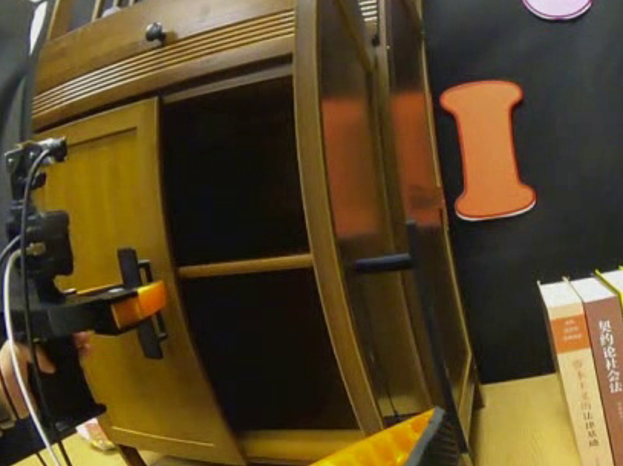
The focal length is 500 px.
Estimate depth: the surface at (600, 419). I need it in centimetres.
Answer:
49.5
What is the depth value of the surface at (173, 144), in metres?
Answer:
0.694
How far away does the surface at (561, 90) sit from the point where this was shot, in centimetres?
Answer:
95.4
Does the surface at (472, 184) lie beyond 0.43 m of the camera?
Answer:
yes
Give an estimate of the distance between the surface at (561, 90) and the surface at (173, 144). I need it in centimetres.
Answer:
83.4
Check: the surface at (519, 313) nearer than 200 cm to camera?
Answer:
yes
